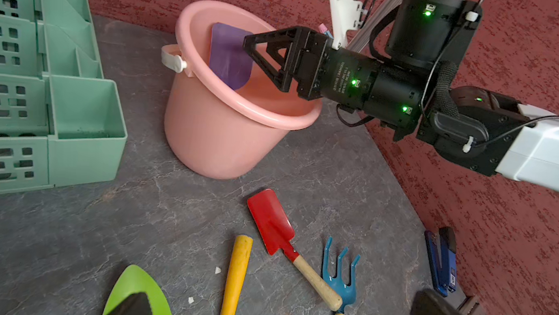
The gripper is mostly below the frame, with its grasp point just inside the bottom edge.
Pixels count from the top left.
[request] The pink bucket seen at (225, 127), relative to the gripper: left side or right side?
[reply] left
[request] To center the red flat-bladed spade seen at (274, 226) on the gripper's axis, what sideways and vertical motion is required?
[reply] left by 10 millimetres; down by 230 millimetres
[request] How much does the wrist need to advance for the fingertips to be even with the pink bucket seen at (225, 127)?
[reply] around 249 millimetres
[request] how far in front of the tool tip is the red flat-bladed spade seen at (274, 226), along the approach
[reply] around 296 millimetres
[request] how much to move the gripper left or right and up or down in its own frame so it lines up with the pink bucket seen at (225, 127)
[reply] left by 67 millimetres; down by 42 millimetres
